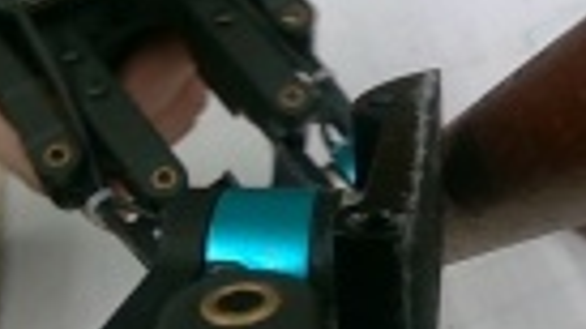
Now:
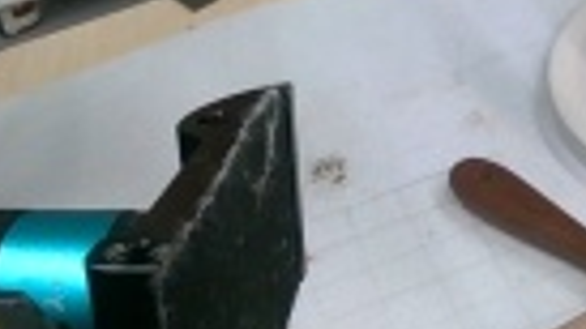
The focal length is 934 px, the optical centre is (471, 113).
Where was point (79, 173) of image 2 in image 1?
hidden
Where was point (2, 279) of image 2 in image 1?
on the gripper
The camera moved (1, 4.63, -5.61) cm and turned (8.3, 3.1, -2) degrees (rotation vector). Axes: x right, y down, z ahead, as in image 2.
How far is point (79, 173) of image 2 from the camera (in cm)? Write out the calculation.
Match in image 1: hidden, so can't triangulate
Estimated depth ≈ 46.6 cm
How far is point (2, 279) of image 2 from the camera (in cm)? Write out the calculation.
Match in image 1: it moves with the camera, so can't triangulate
Estimated depth ≈ 7.2 cm
